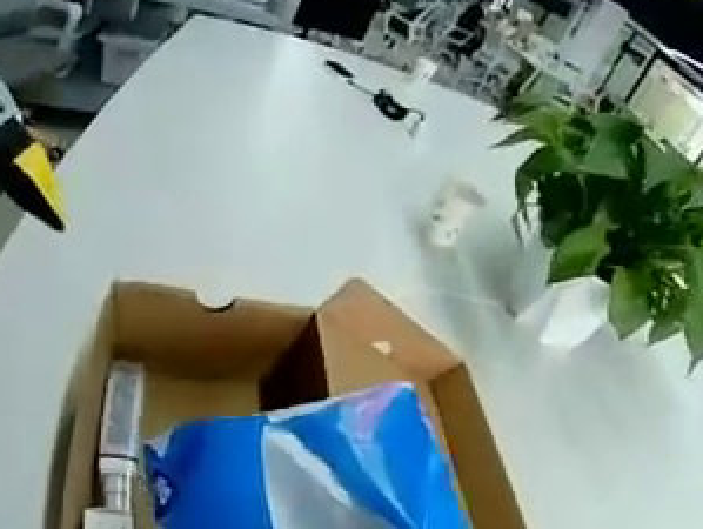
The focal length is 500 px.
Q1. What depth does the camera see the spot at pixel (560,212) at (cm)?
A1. 53.3 cm

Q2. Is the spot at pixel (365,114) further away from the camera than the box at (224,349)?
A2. yes

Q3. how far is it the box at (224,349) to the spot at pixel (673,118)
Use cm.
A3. 708.4 cm

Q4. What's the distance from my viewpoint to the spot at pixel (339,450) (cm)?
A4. 13.3 cm

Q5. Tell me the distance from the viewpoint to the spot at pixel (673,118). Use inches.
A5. 217.2 in

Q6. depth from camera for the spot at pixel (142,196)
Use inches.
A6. 21.8 in

